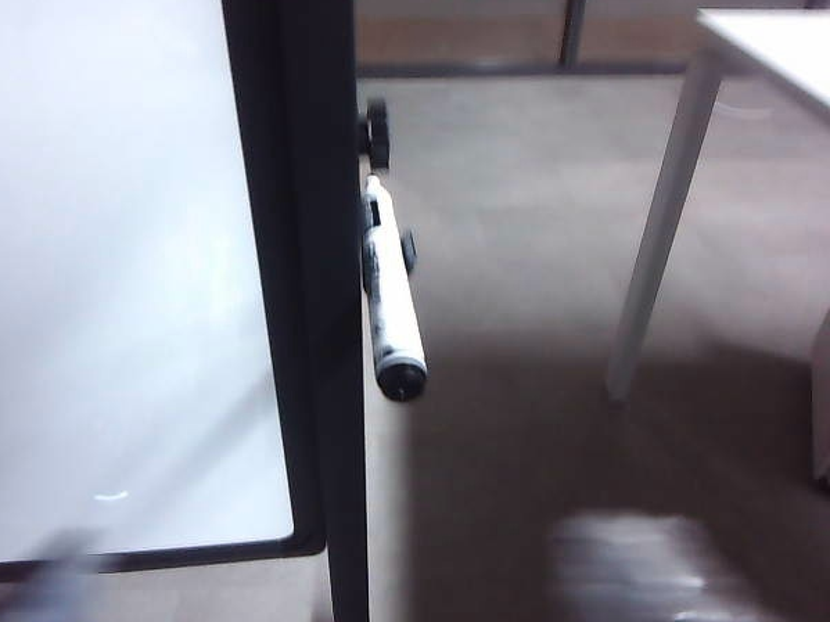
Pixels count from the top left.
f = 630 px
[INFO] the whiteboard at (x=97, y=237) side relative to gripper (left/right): Left
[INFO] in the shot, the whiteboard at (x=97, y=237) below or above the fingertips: Above
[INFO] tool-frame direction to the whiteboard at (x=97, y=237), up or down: Down
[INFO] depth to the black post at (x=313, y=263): 21 centimeters
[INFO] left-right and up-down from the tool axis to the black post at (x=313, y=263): 2 centimeters to the left, then 2 centimeters down
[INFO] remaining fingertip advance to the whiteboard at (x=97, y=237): 14 centimeters
